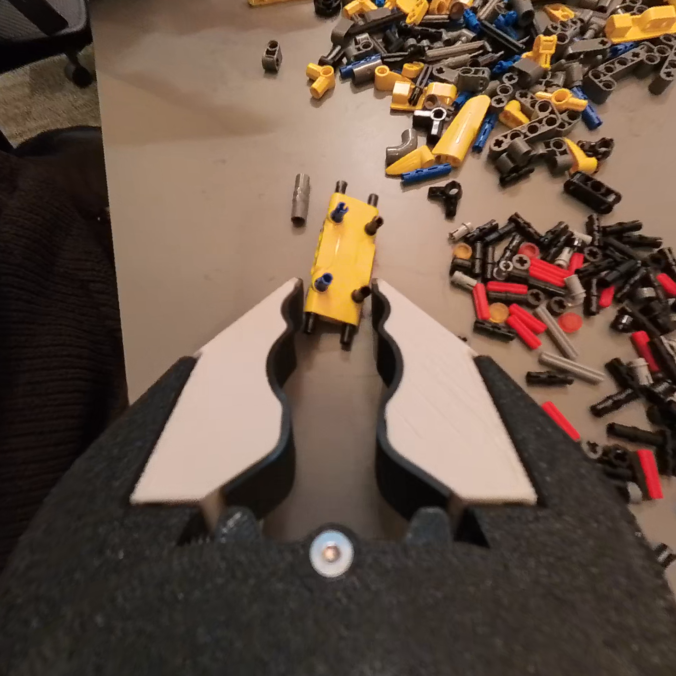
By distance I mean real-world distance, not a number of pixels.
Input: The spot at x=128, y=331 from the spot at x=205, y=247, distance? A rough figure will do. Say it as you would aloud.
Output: five centimetres
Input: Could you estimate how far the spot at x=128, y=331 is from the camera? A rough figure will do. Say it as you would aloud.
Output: sixteen centimetres
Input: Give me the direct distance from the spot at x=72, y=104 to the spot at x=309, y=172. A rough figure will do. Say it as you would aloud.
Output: one hundred forty-five centimetres
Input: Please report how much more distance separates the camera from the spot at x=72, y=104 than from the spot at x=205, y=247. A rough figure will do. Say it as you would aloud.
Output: ninety-eight centimetres
